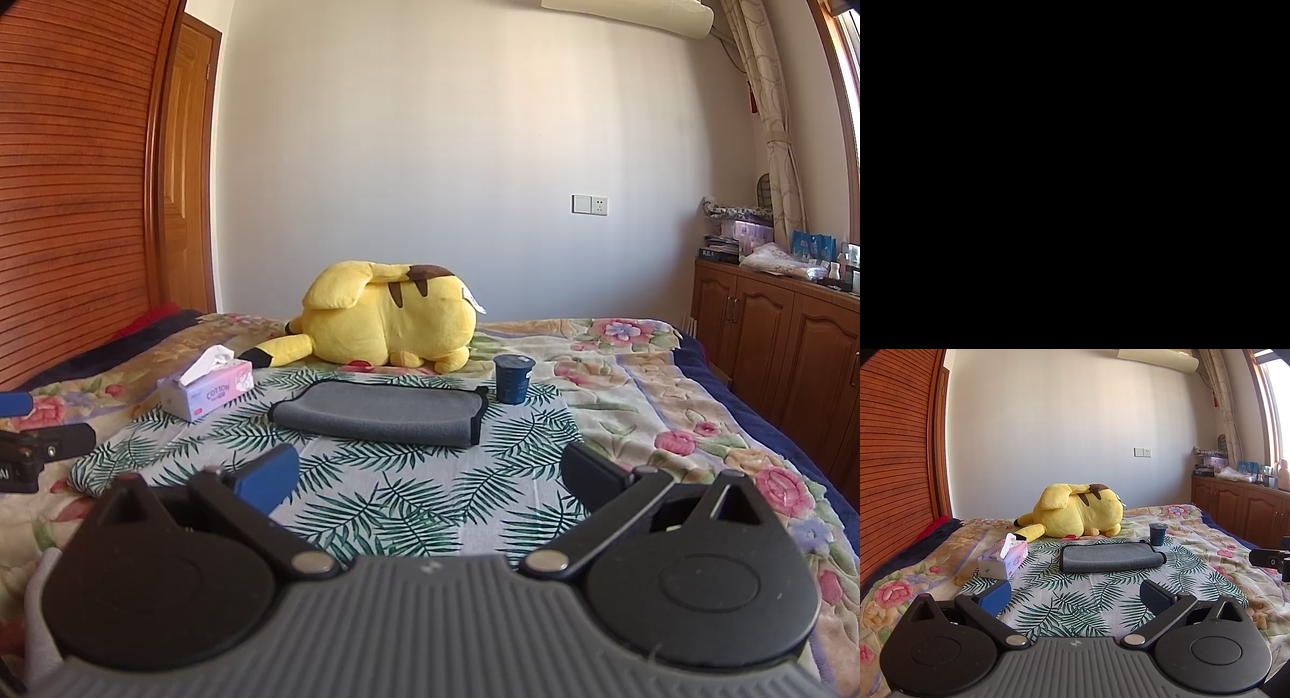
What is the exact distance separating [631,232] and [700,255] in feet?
1.24

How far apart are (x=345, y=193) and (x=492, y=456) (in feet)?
5.28

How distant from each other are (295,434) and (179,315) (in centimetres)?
74.6

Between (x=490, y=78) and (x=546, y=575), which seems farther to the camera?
(x=490, y=78)

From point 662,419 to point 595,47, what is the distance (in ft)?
5.84

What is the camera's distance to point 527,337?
3.342 feet

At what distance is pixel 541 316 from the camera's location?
70.52 inches

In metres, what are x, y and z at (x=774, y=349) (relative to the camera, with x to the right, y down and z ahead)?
(1.185, -0.012, 1.000)

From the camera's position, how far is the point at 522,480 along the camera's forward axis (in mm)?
424

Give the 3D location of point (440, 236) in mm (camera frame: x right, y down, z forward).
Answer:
(32, -527, 1745)

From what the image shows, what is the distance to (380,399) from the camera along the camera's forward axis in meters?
0.61

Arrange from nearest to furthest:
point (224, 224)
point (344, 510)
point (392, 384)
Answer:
point (344, 510) < point (392, 384) < point (224, 224)

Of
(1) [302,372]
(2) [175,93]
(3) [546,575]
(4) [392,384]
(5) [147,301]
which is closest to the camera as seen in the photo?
(3) [546,575]

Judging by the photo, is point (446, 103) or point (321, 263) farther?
point (321, 263)

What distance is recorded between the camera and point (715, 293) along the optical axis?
4.693ft

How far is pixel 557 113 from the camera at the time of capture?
1498 millimetres

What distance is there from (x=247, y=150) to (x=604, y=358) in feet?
6.32

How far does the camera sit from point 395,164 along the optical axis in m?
1.67

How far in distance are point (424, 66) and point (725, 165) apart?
154.8cm

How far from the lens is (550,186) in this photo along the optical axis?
161.0 cm

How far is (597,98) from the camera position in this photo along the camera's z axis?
56.79 inches

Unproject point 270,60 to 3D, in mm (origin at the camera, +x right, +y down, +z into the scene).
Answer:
(-860, -1545, 1542)

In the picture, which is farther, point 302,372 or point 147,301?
point 147,301
